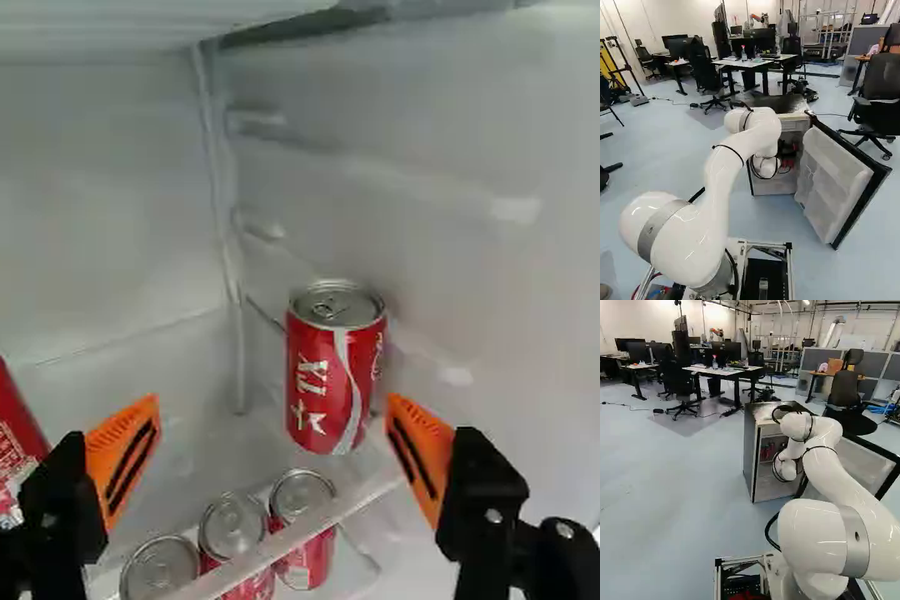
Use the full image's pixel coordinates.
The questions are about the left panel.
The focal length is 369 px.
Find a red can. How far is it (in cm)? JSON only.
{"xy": [333, 379], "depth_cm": 20.4}
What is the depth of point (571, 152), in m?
0.125
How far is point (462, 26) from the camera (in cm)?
14.1
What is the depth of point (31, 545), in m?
0.104
